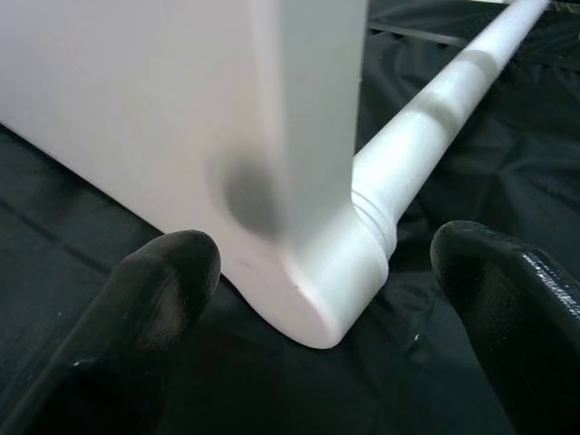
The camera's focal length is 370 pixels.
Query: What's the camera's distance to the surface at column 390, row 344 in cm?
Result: about 13.4 cm
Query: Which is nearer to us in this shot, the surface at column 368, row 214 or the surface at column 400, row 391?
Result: the surface at column 400, row 391
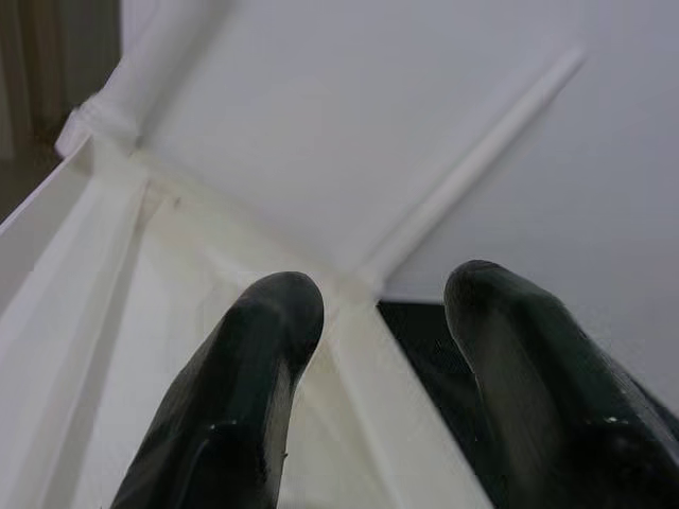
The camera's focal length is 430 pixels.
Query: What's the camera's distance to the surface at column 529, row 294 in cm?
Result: about 7.6 cm
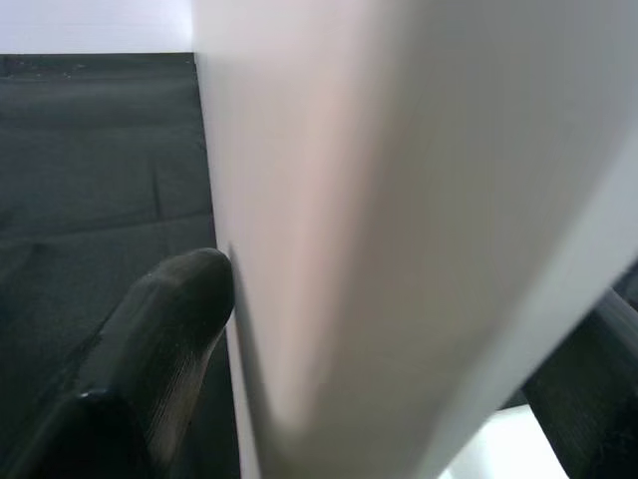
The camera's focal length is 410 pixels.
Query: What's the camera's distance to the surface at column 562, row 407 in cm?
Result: about 6.8 cm
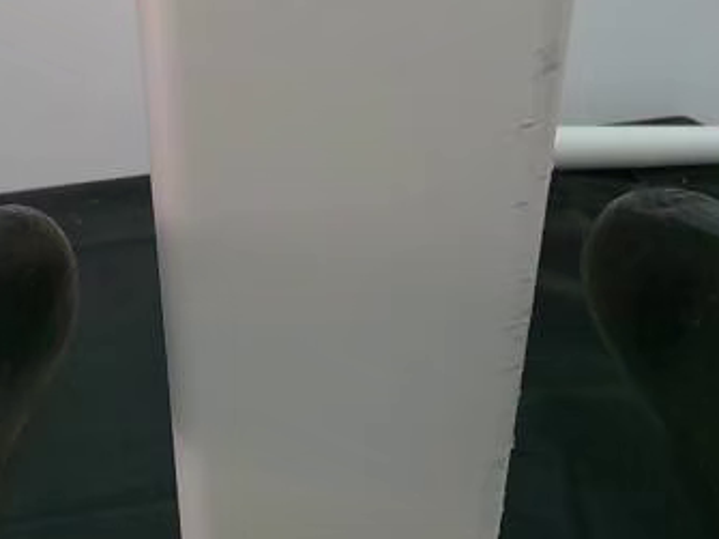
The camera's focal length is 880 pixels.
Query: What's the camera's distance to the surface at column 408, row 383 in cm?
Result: about 10.2 cm
